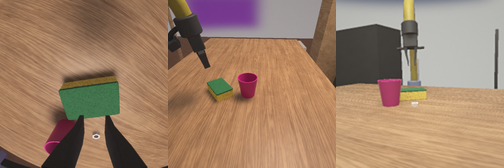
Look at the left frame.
Question: how far left or right do the fingers have to go to be in line with the nut
Answer: 0.3cm to the right

Question: which way in the cam pic up or down so the jaws face the nut
Answer: Down

Question: From this vantage point, how far off is the nut?
Answer: Roughly 28.5cm

